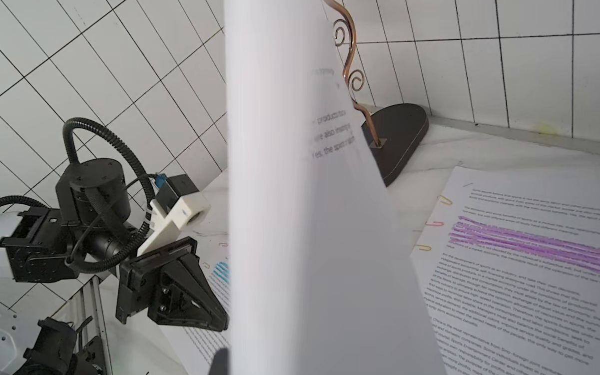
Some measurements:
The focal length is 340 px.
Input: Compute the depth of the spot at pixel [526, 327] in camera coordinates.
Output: About 15.9 in.
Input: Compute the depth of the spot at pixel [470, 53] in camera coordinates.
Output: About 22.4 in.
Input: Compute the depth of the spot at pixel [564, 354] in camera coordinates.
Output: About 14.9 in.
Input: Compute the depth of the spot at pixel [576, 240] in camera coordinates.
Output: About 17.5 in.
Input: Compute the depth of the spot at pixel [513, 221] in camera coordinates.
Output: About 19.2 in.
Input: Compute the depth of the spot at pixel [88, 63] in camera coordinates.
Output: About 25.2 in.
